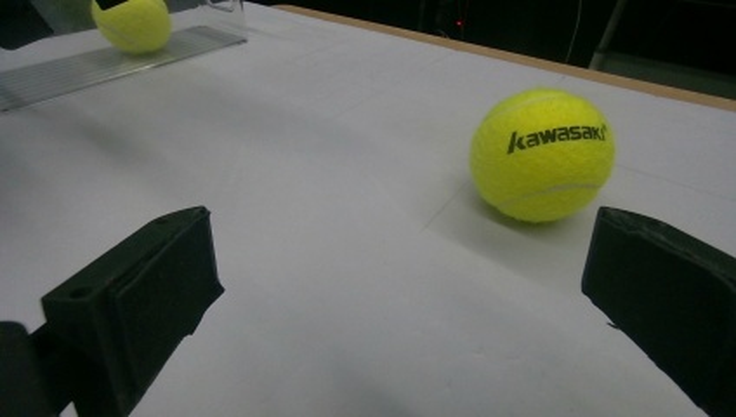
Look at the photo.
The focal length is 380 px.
The depth of the surface at (297, 172) minus the depth of the surface at (289, 353) comes out to 9.1 cm.
The scene depth at the tray @ (105, 66) is 36.1 cm.
From the lens, the surface at (309, 270) is about 17.6 cm away.
When the surface at (289, 30) and the surface at (297, 54) are compared by camera distance, the farther is the surface at (289, 30).
The surface at (230, 251) sits 18.4 cm from the camera.
The image puts the surface at (440, 285) at a depth of 17.0 cm.
Measured point to point, the surface at (297, 54) and the tray @ (105, 66) are 18.5 cm apart.
